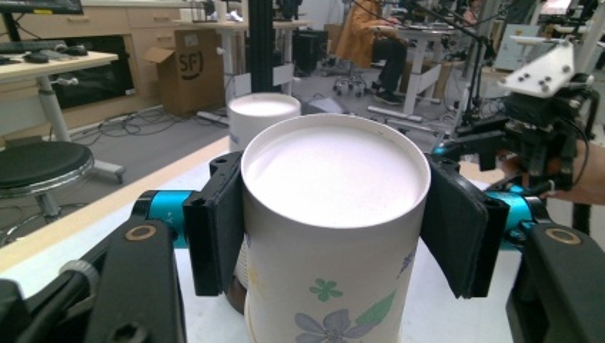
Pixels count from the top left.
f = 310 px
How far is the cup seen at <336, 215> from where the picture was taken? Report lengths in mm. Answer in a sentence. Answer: In camera coordinates, the cup seen at <336, 215> has a depth of 82 millimeters.
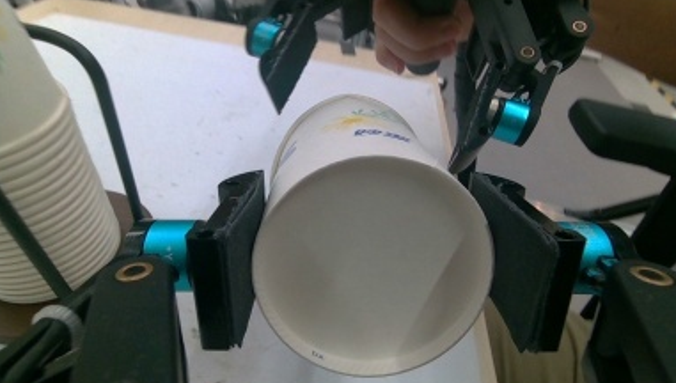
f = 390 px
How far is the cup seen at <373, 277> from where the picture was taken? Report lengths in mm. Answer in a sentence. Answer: In camera coordinates, the cup seen at <373, 277> has a depth of 88 millimeters.
